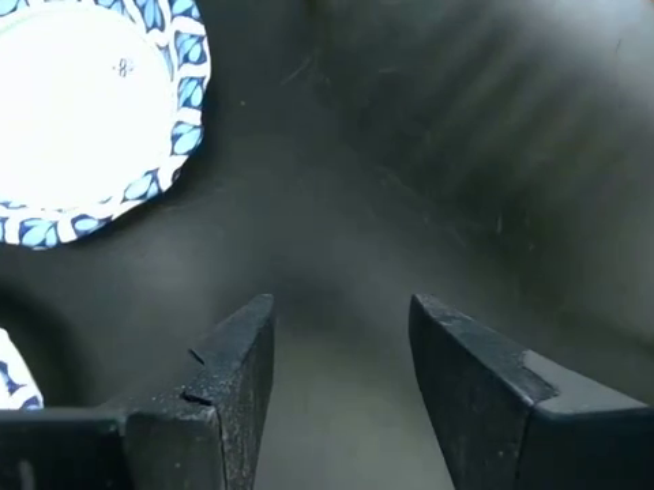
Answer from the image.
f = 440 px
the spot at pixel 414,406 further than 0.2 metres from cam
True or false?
true

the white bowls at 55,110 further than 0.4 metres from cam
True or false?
false

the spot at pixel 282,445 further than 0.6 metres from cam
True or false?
false

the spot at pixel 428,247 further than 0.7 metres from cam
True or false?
false

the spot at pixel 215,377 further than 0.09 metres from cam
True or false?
false

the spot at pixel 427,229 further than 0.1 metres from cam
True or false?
true

